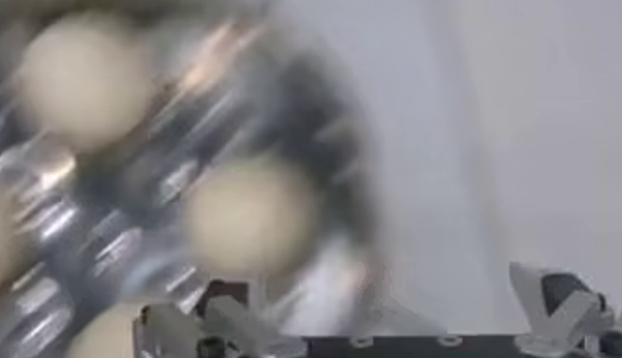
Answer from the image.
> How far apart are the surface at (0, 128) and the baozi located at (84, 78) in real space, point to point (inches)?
around 2.5 inches
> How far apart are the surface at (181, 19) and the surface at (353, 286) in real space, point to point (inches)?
around 7.7 inches
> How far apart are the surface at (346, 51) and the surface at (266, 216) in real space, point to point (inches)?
around 13.4 inches
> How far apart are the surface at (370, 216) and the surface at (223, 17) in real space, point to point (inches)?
around 6.0 inches
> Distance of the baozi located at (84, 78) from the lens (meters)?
around 0.361 meters
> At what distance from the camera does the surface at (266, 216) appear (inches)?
around 13.8 inches
